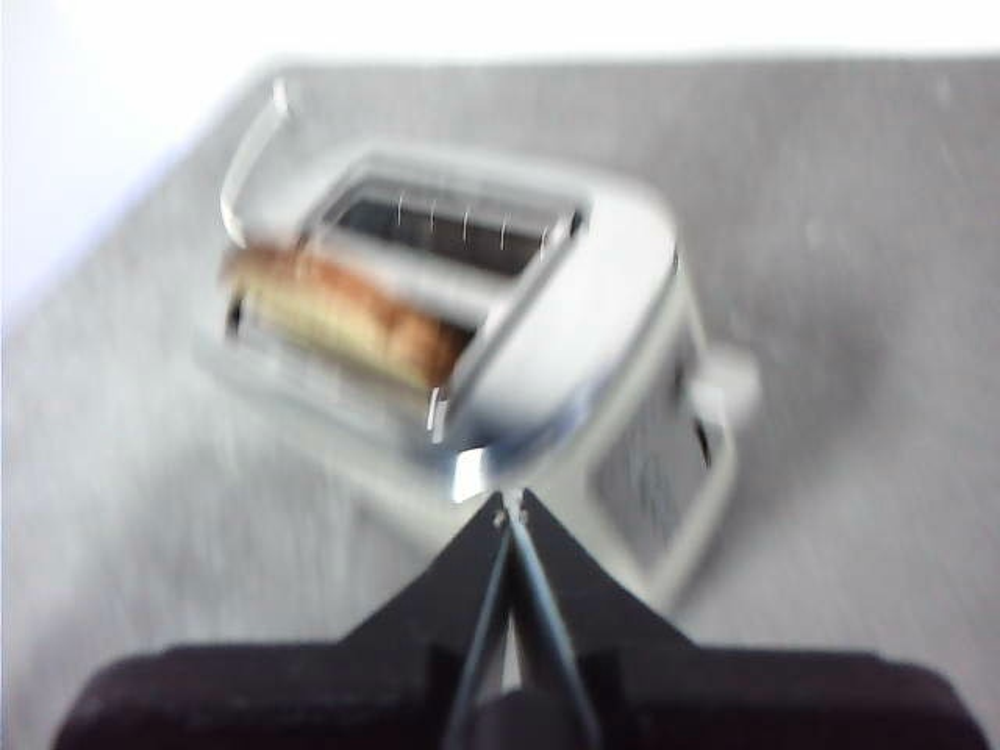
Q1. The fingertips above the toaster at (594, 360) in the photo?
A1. No.

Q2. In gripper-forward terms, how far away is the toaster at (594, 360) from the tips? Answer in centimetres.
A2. The toaster at (594, 360) lies ahead of the gripper tips, along the gripper axis, by 13.3 centimetres.

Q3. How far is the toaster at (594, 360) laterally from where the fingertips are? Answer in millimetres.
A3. The horizontal offset in the image from the tool tip to the toaster at (594, 360) is 29 millimetres right.

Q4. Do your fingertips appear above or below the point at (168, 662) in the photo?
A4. In the photo, the fingertips are above the point at (168, 662).

